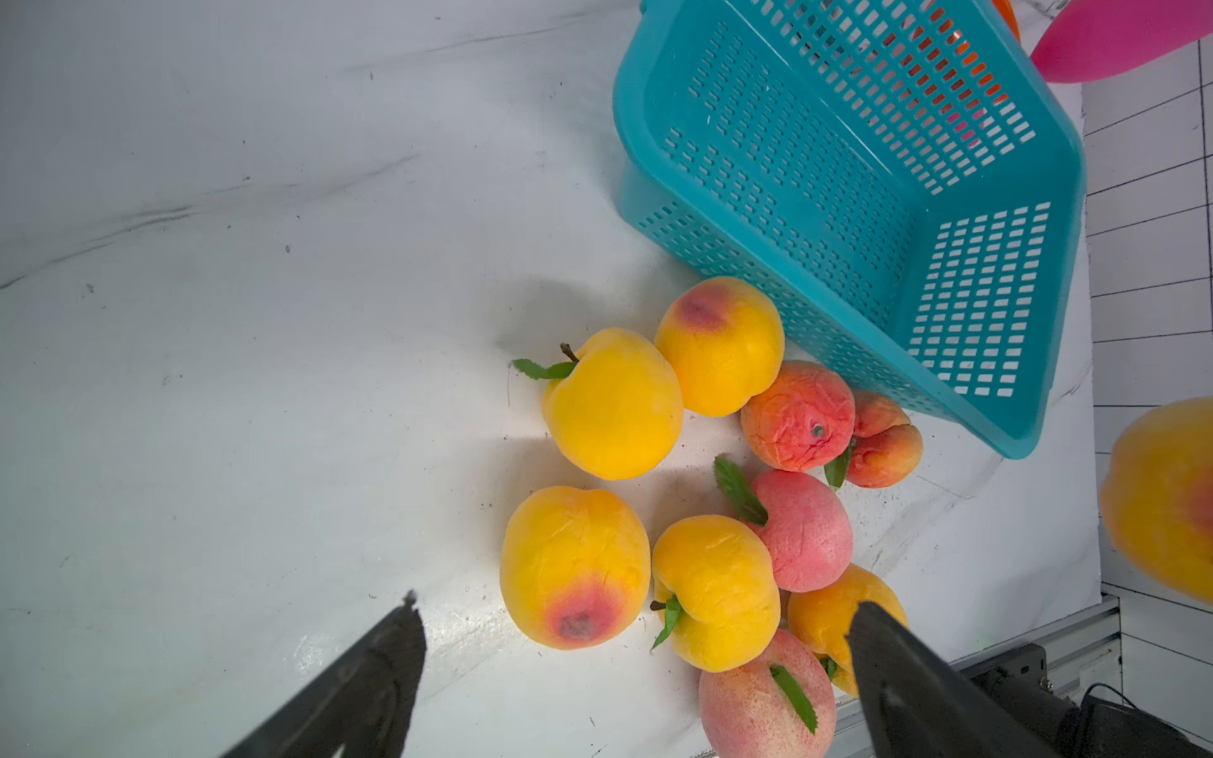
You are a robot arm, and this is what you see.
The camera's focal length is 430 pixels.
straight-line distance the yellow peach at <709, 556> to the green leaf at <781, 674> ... 8.6 centimetres
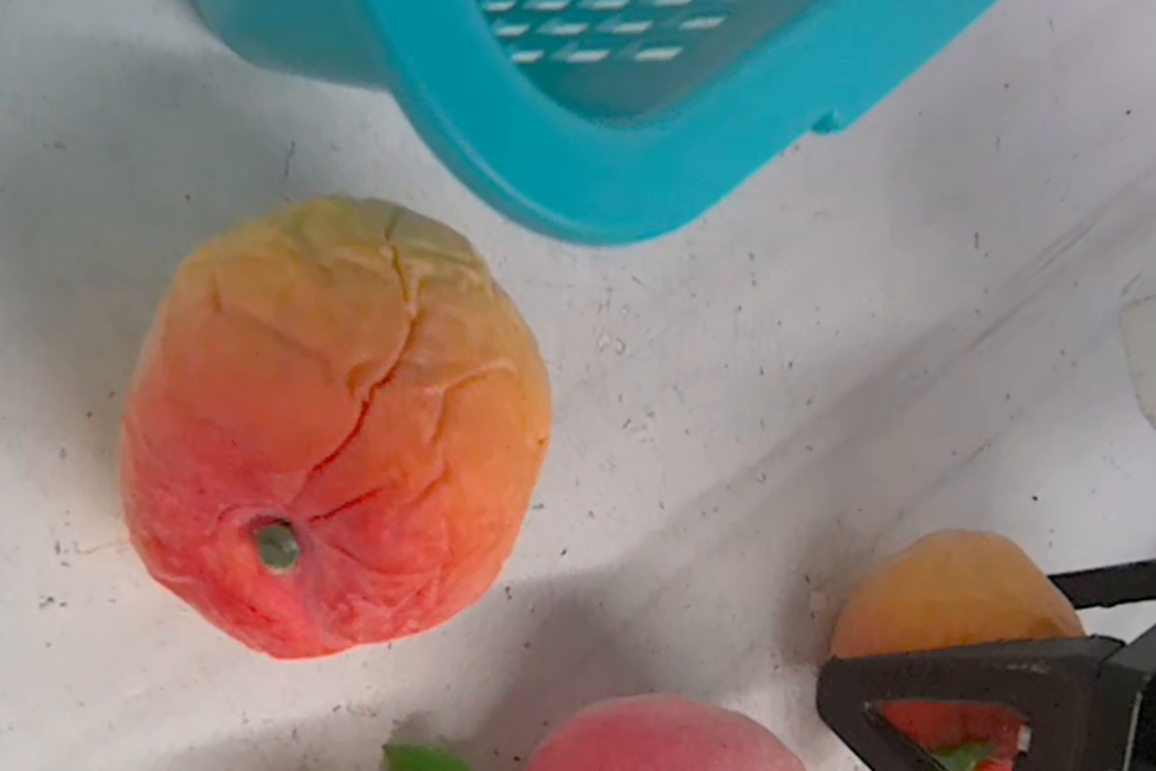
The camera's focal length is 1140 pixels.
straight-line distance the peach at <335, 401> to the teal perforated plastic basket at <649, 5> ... 7.6 centimetres
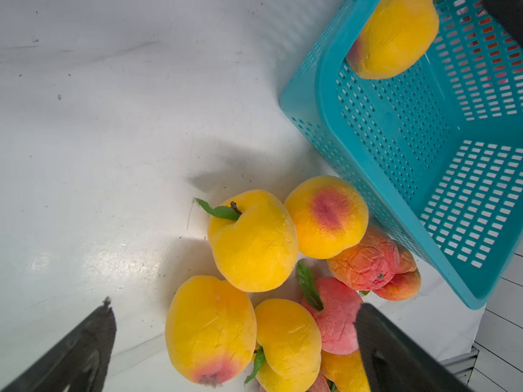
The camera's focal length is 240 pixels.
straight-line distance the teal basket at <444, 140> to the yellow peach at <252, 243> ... 37.2 centimetres
